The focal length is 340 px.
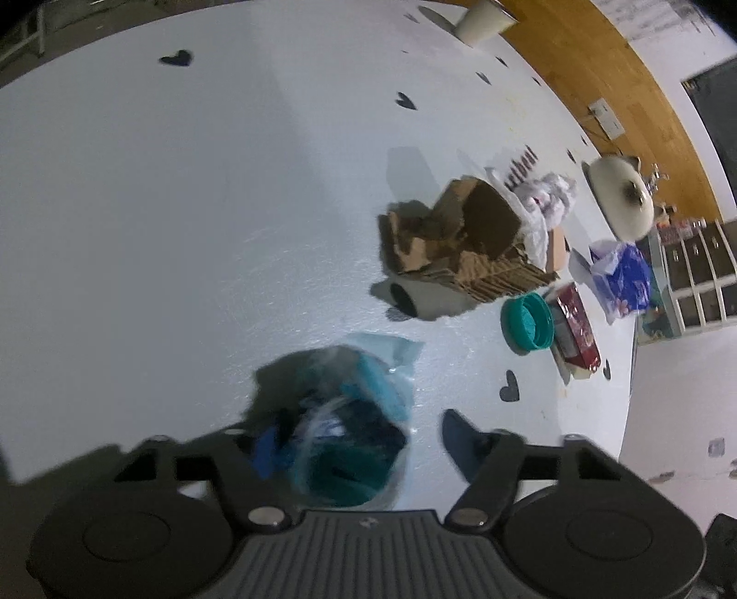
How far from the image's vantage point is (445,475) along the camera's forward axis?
20.8cm

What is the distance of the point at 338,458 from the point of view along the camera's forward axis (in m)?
0.126

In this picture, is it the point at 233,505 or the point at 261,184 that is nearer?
the point at 233,505

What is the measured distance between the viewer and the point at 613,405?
1.199 feet

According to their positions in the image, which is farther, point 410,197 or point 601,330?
point 601,330

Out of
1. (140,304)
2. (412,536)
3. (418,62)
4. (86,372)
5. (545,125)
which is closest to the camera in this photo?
(412,536)

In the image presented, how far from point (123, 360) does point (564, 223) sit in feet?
1.593

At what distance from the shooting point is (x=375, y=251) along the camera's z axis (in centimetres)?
21.7

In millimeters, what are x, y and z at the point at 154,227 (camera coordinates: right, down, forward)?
(-112, -57, 150)

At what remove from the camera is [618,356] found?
0.403m

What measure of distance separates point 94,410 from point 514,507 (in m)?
0.167

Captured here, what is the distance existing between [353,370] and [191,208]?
0.412ft

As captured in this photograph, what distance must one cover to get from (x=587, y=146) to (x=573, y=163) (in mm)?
239

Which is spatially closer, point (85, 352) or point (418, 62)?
point (85, 352)

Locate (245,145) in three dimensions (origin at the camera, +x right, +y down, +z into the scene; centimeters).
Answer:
(-7.8, -12.2, 18.6)

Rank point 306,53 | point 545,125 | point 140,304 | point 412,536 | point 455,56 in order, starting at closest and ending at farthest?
1. point 412,536
2. point 140,304
3. point 306,53
4. point 455,56
5. point 545,125

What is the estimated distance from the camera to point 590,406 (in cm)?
32.7

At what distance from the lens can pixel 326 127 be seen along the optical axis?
22.1cm

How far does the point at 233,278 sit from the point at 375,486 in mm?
122

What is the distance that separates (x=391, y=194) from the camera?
9.32 inches

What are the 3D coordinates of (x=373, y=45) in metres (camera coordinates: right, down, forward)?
(0.007, -0.326, 0.284)

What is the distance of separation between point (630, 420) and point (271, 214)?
1.203m

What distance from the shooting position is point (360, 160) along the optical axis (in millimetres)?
230
